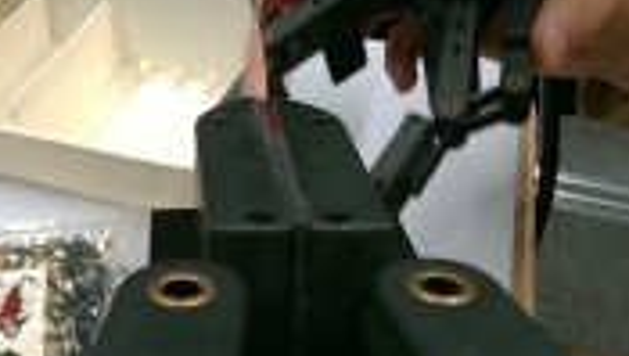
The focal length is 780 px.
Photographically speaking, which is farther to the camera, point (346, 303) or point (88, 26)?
point (88, 26)

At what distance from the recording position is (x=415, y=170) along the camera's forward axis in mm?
260

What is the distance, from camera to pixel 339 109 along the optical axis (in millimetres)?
547

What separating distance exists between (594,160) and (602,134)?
0.090m

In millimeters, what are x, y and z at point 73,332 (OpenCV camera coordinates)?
(-121, 77, 376)

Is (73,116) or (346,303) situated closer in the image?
(346,303)

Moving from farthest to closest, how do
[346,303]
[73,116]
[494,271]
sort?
1. [73,116]
2. [494,271]
3. [346,303]

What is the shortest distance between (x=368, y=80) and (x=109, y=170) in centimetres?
22.1

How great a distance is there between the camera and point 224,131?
0.113 meters

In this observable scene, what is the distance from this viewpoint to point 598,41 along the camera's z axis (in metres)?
0.340

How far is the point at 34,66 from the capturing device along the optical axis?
526mm

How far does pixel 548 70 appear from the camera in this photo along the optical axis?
283 millimetres

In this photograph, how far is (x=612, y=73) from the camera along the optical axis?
36.5 cm

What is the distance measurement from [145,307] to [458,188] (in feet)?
1.437

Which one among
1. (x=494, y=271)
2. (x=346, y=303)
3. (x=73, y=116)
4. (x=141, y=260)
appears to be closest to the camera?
(x=346, y=303)

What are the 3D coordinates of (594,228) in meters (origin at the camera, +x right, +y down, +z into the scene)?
(0.493, 0.092, 1.467)

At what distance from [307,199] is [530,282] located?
0.383 metres

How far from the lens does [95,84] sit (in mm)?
520

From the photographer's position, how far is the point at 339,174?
100 millimetres

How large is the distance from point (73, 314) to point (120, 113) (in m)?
0.182

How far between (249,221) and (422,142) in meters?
0.176

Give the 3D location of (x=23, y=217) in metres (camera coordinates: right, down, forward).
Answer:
(-0.175, 0.024, 0.450)
